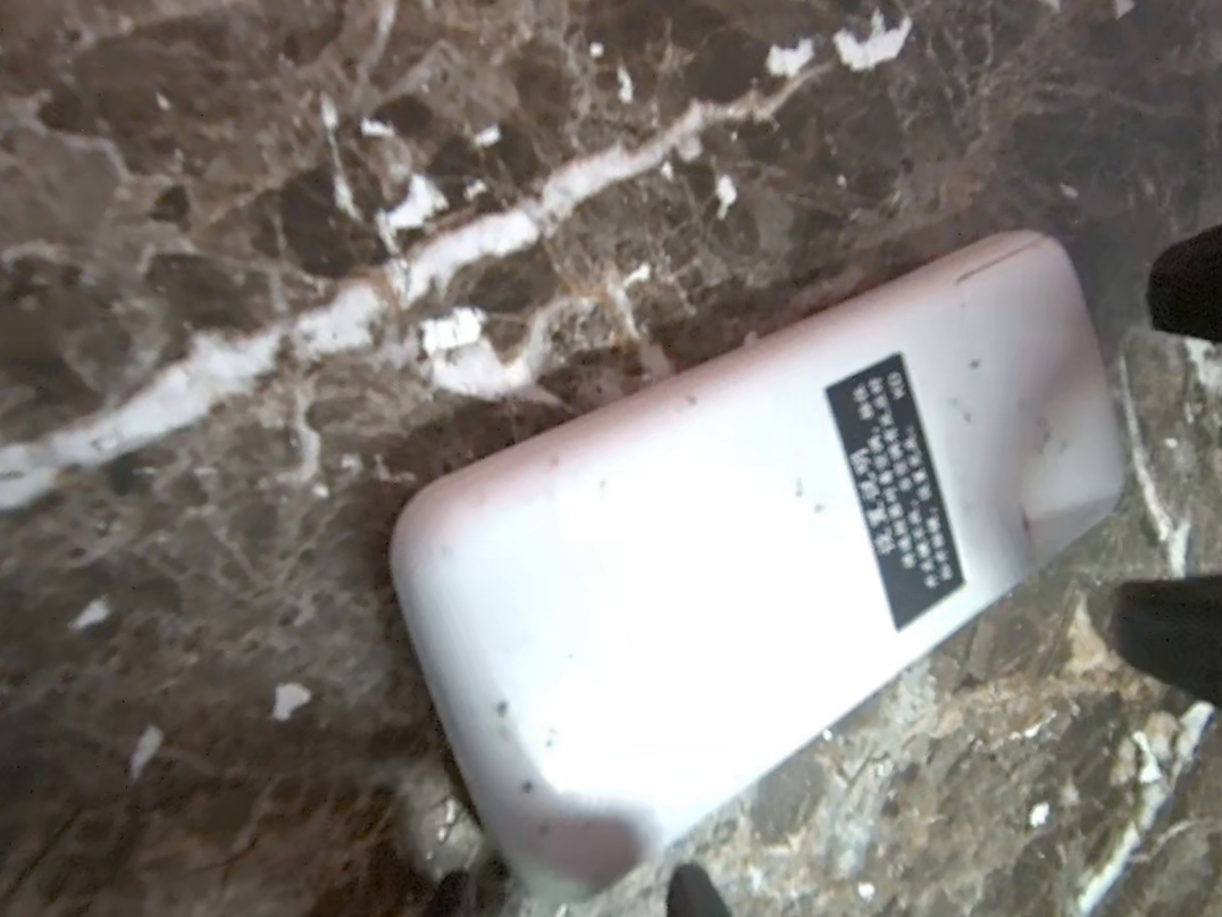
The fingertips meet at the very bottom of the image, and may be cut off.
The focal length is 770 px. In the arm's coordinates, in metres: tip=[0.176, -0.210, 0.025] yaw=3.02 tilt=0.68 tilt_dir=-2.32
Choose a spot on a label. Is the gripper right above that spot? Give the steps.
Label: at (873, 401)
Where the gripper would land: (557, 912)
Offset right in the picture ≈ 0.051 m
Offset up in the picture ≈ 0.063 m
Picture right, in the arm's axes = (cos(yaw), sin(yaw)) = (cos(3.02), sin(3.02)) = (-0.993, 0.121)
Picture up, in the arm's axes = (-sin(yaw), cos(yaw)) = (-0.121, -0.993)
Move = offset right × picture right + offset up × picture up = 0.051 × (-0.993, 0.121) + 0.063 × (-0.121, -0.993) = (-0.058, -0.056) m
New position = tip + move = (0.176, -0.210) + (-0.058, -0.056) = (0.118, -0.266) m
Length of the move = √((-0.058)² + (-0.056)²) = 0.081 m
Lined up (within 0.02 m)? 0.081 ≥ 0.02, so no
